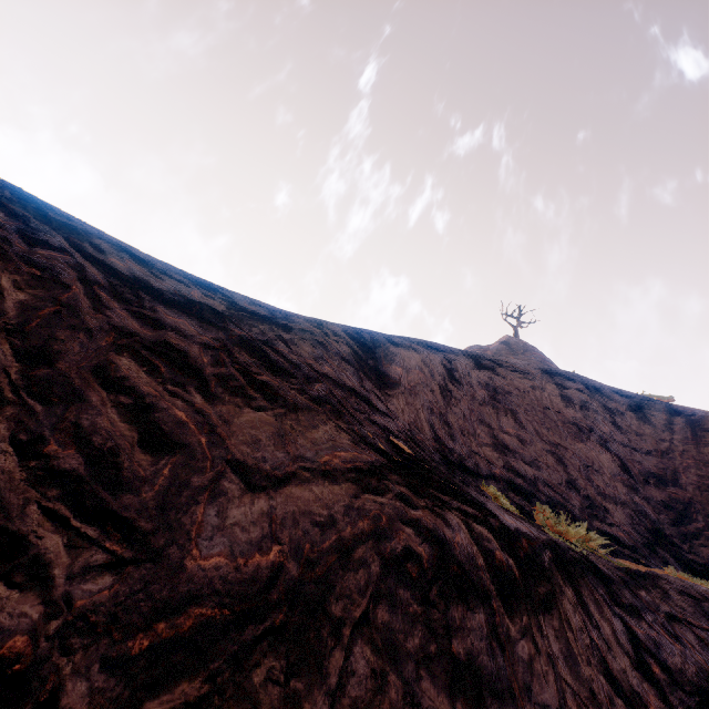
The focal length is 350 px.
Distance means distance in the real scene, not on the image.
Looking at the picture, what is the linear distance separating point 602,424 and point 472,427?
16.9 feet

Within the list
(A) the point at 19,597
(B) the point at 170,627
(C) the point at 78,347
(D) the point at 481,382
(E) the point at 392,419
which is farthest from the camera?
(D) the point at 481,382

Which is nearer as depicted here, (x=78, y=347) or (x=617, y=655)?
(x=78, y=347)

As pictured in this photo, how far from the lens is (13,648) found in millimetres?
1291

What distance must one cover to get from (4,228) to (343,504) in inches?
145

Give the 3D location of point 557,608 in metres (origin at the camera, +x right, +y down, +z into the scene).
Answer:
(1.86, 2.33, 3.25)

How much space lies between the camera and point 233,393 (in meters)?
3.34

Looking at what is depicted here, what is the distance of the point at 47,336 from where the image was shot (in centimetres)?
245

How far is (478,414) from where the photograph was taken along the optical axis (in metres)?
8.95

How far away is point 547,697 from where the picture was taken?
2.55 m

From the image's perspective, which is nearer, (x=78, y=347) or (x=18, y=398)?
(x=18, y=398)

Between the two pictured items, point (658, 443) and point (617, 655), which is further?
point (658, 443)

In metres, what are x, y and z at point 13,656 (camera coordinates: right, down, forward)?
(-1.23, 1.09, 1.28)

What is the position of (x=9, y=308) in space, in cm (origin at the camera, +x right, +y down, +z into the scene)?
(-236, -31, 242)

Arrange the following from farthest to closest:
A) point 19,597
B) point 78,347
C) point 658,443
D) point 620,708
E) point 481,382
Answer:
point 658,443
point 481,382
point 620,708
point 78,347
point 19,597

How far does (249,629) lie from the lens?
182 cm

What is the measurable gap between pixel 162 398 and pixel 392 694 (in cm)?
242

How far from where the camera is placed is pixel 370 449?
388 cm

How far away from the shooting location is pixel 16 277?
2686 millimetres

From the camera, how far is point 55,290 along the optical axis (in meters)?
2.87

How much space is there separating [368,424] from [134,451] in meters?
2.97

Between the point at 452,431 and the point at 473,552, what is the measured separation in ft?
16.3

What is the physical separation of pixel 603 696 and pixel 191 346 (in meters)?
4.68
